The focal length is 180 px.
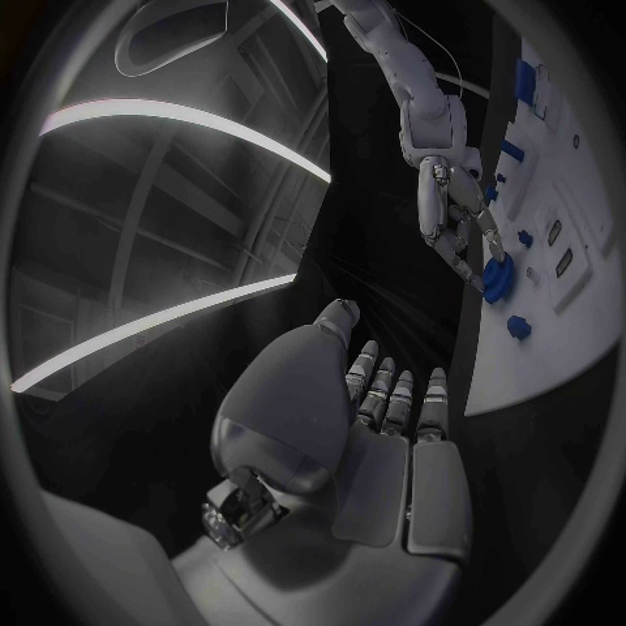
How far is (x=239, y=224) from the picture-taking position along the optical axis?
2.270m

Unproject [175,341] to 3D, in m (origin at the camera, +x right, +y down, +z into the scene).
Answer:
(-0.688, 0.105, 0.712)

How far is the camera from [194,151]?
4.805ft

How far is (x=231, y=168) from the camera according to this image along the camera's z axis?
193.9 centimetres

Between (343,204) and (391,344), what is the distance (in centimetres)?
115.7

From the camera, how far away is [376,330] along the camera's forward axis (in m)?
0.943

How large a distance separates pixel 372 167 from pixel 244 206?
6.316 ft

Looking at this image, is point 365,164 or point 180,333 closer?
point 180,333

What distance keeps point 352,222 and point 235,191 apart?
1.773 meters

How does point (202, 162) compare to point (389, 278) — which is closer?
point (389, 278)

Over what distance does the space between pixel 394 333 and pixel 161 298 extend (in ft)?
8.358

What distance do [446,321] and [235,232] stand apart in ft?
8.274

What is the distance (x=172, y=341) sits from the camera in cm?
70.5

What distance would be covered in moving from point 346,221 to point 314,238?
32.3 centimetres

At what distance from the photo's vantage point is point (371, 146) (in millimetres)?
1111

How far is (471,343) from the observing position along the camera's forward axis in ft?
0.649

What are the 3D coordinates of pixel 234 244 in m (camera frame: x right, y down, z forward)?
(-1.202, -0.814, 2.386)

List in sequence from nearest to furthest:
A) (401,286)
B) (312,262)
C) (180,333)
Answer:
(180,333) < (401,286) < (312,262)

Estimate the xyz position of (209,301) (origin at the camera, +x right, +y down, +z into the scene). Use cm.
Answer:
(-96.8, -8.9, 145.3)

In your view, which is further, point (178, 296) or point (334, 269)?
point (178, 296)

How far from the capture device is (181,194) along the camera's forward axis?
1458 millimetres

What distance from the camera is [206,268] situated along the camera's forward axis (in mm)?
2164

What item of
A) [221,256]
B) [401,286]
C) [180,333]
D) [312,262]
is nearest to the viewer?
[180,333]
